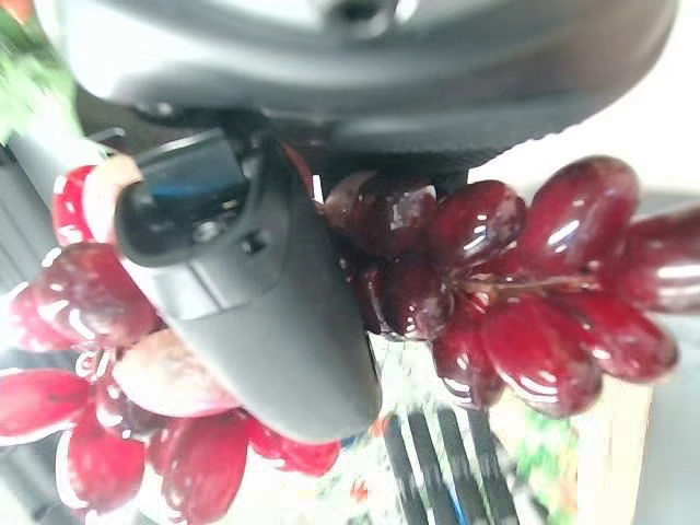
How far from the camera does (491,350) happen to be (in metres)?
0.088

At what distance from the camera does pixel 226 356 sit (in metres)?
0.065

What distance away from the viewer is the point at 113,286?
84mm

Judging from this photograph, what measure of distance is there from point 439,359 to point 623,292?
0.171 ft

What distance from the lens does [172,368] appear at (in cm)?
8.4

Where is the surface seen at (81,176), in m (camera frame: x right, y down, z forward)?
(-0.087, -0.030, 0.105)

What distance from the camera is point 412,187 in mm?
88

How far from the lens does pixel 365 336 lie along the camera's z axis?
91mm

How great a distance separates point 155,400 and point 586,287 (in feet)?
0.399

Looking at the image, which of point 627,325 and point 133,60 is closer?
point 133,60

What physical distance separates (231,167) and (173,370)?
5.9 centimetres

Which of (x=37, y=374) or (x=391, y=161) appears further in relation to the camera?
(x=37, y=374)

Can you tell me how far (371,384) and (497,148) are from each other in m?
0.067

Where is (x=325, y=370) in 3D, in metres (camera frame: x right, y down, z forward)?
(-0.006, 0.022, 0.074)

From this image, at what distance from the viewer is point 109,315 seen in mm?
85

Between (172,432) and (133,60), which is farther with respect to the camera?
(172,432)

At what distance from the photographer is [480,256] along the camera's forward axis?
0.306 feet
